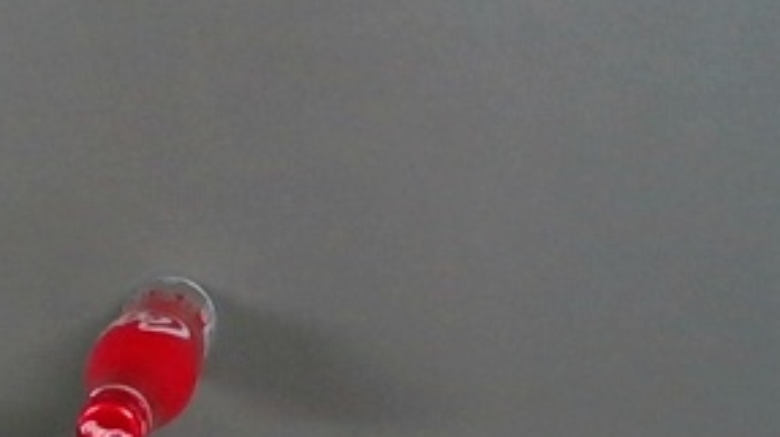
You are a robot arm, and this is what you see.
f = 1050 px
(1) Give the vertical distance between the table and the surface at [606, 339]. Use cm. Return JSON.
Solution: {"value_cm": 0.0}
